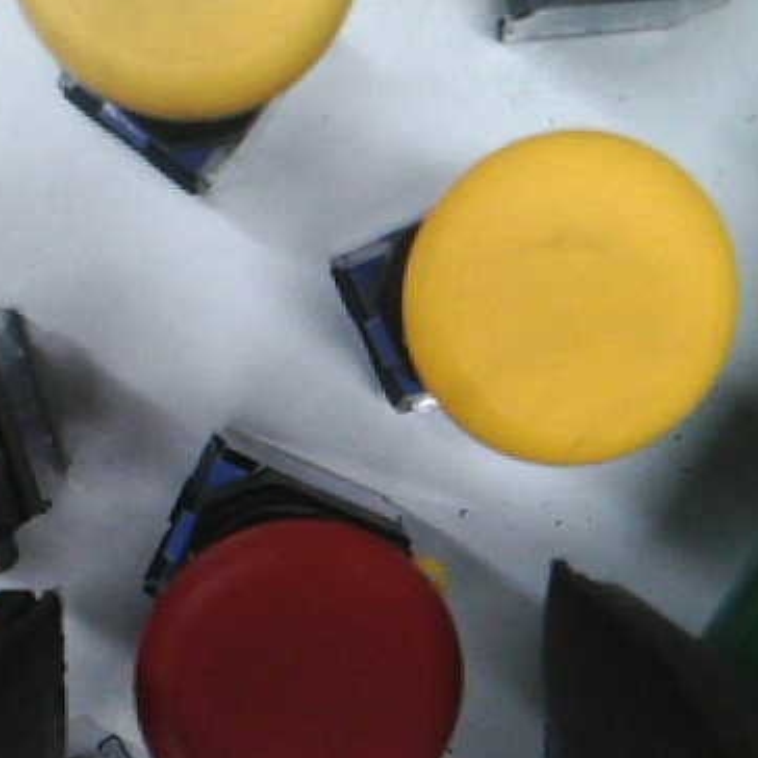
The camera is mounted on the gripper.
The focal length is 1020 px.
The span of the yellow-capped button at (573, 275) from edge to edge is 38 millimetres.
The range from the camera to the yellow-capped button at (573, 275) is 115 millimetres.
